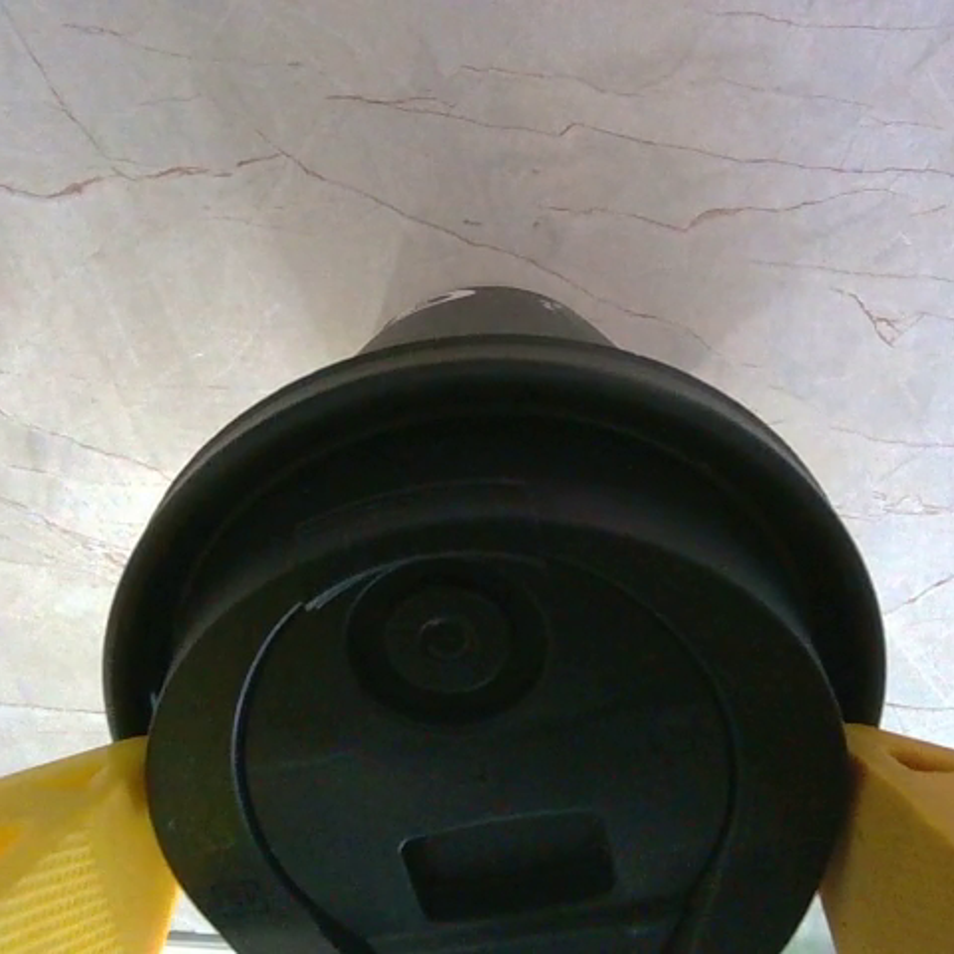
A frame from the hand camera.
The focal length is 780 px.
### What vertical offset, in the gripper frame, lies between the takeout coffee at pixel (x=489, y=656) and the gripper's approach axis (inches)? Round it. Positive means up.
1

